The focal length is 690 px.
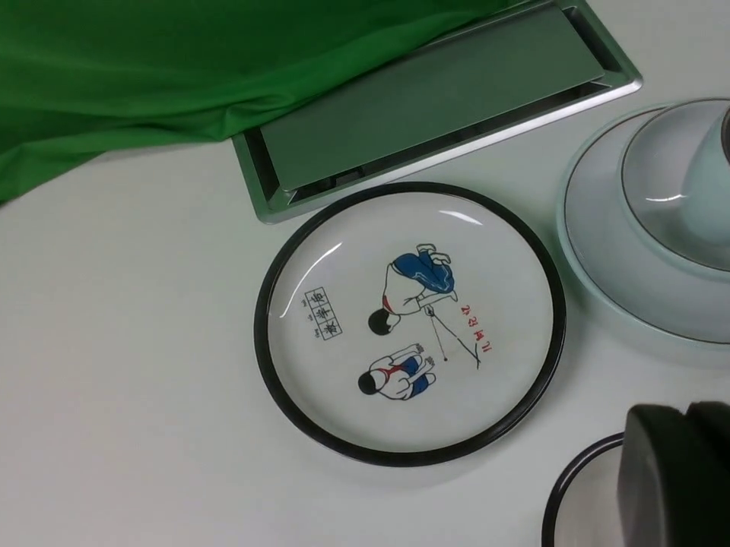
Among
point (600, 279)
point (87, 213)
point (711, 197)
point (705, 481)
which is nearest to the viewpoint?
point (705, 481)

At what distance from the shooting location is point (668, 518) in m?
0.085

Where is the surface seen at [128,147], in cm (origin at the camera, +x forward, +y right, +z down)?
(53.3, -17.8, -9.5)

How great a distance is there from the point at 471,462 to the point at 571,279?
13.4 cm

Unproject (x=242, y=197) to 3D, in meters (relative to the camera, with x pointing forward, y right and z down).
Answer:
(0.505, -0.088, -0.055)

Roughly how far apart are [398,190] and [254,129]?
0.139 meters

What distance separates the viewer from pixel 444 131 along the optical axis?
0.503 meters

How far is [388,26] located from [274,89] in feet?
0.337

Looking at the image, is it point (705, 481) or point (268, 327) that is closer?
point (705, 481)

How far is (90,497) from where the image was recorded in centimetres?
41.3

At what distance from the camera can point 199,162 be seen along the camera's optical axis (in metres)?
0.527

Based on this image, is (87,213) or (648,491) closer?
(648,491)

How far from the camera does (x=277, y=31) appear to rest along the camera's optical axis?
0.512 meters

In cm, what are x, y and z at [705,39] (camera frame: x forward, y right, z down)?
(51.2, 25.9, -17.9)

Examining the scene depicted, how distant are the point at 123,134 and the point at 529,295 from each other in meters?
0.325

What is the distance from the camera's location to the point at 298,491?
0.395 meters

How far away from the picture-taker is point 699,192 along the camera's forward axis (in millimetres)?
385

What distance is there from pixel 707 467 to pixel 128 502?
14.99 inches

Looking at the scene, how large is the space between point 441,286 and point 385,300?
3.7 centimetres

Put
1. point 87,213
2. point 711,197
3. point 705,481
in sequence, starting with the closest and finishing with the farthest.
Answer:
point 705,481 → point 711,197 → point 87,213

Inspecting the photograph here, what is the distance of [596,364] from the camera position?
15.87 inches

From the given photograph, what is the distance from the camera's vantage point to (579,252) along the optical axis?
421mm
